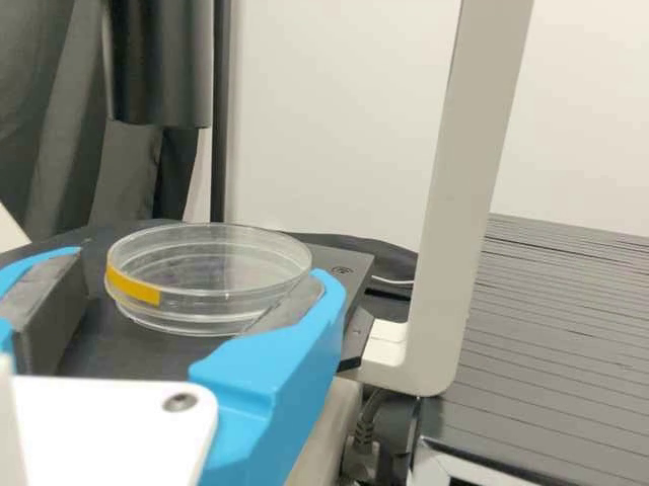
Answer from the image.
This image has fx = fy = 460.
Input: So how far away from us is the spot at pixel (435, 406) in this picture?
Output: Roughly 183 millimeters.
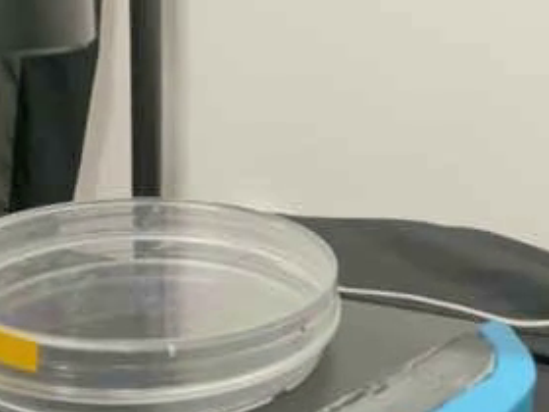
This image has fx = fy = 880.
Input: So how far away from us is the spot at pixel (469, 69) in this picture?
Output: Roughly 737 millimeters.
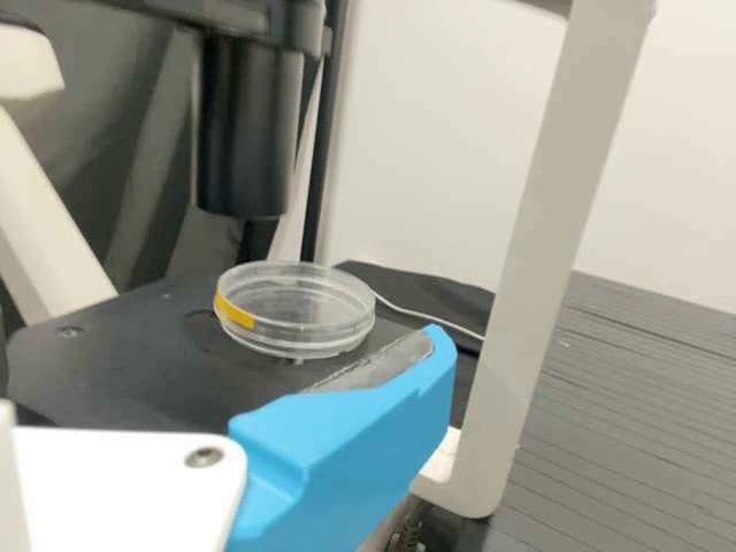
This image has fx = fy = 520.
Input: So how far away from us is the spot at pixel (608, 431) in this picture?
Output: Roughly 319 millimeters.
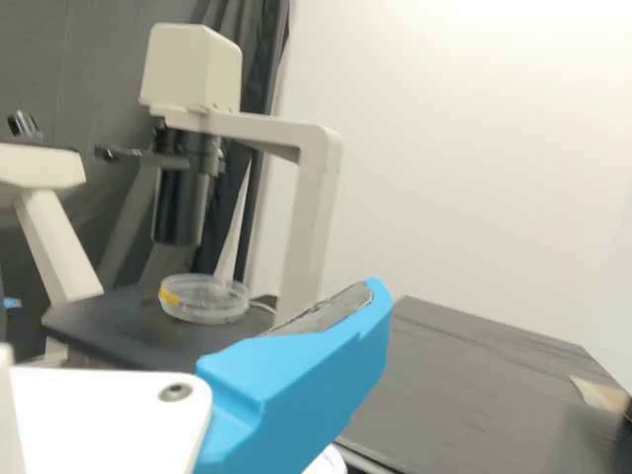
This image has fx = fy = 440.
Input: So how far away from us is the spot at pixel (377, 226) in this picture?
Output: Roughly 989 millimeters.
